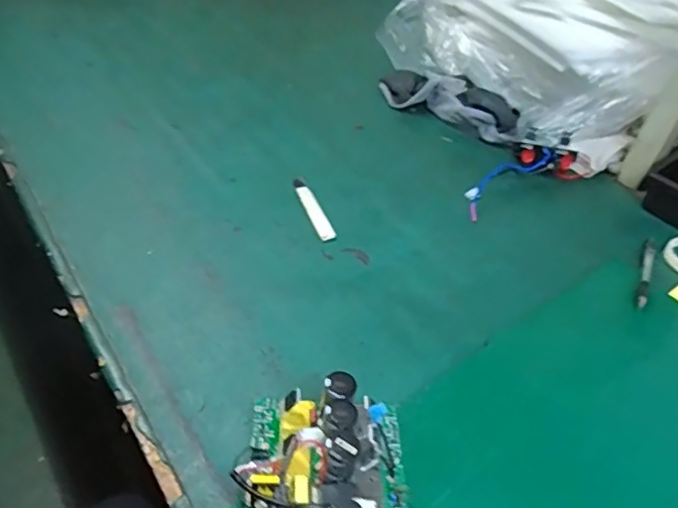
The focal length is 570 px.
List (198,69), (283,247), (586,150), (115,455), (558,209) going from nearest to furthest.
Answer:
(283,247), (558,209), (586,150), (198,69), (115,455)

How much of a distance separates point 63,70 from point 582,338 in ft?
3.174

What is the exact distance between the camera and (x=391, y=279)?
0.715 meters

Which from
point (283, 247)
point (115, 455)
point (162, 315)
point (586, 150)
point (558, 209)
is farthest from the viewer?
point (115, 455)

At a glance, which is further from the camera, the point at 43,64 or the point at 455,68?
the point at 455,68

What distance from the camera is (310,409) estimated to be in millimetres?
550

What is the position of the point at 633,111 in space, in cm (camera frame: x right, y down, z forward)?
(47.5, -23.1, 94.1)

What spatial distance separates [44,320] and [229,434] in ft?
3.682

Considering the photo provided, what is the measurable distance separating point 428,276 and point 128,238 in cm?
38.5

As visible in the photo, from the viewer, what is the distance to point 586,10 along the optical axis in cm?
95.9

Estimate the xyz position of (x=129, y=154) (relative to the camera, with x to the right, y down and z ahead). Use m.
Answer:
(-0.324, -0.154, 0.873)

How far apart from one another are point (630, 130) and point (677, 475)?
1.994 ft

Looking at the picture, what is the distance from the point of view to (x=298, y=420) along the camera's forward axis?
544 millimetres

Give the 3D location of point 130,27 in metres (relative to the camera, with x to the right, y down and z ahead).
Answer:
(-0.433, -0.470, 1.172)

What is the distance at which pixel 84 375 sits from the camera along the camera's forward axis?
1.269 m

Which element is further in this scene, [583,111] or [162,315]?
[583,111]

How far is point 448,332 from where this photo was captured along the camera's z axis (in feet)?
2.155

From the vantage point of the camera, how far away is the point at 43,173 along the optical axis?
0.806 meters

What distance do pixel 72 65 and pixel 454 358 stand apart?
0.884 metres

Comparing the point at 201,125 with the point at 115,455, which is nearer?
the point at 201,125

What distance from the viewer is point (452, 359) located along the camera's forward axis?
0.630m

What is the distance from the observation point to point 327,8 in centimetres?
137.7

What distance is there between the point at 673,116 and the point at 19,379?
55.91 inches
